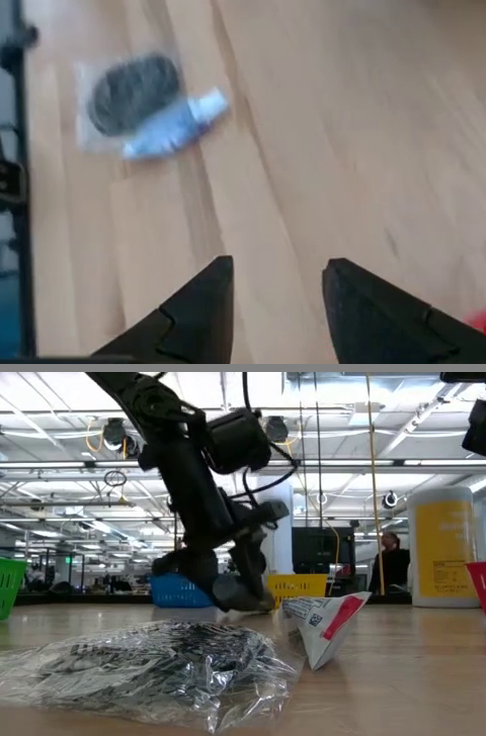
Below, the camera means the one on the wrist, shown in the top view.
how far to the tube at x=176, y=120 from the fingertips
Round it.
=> About 23 centimetres from the tube at x=176, y=120.
